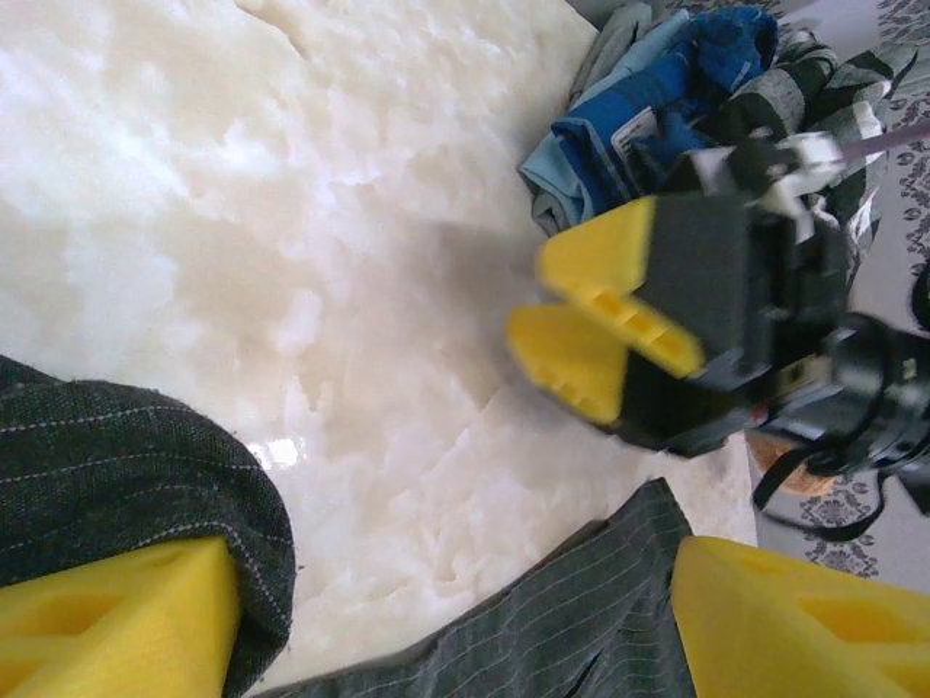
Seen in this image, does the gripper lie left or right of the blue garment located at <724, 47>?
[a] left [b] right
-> [a] left
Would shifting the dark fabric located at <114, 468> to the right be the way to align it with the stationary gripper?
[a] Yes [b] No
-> [a] Yes
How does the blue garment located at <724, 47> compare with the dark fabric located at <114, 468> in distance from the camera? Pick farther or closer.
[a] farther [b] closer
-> [a] farther
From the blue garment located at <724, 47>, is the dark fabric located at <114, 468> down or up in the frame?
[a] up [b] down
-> [b] down
